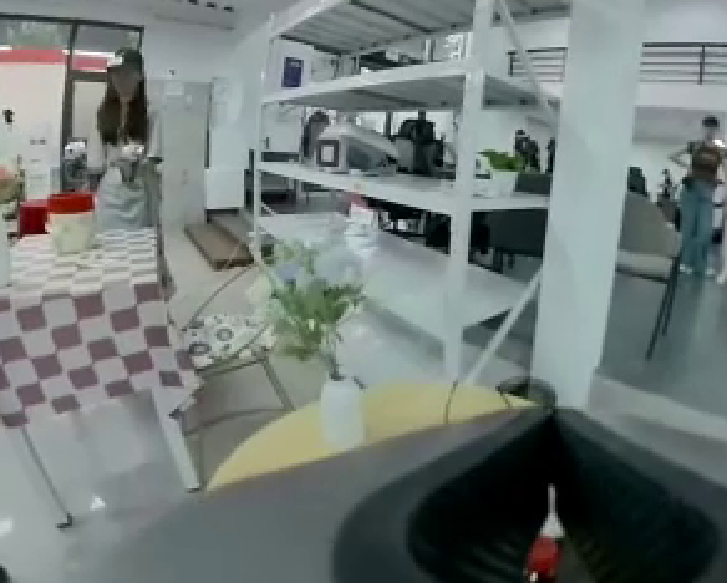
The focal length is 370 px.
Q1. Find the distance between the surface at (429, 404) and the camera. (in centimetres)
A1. 70.4 centimetres

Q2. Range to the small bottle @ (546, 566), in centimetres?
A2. 29.9 centimetres

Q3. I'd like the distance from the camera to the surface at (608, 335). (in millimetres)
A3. 1731 millimetres

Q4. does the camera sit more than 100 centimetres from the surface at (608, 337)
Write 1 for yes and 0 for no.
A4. 1

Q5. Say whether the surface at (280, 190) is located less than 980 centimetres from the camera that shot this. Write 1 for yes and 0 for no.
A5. 1

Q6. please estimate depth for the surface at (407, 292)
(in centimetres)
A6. 161.0 centimetres

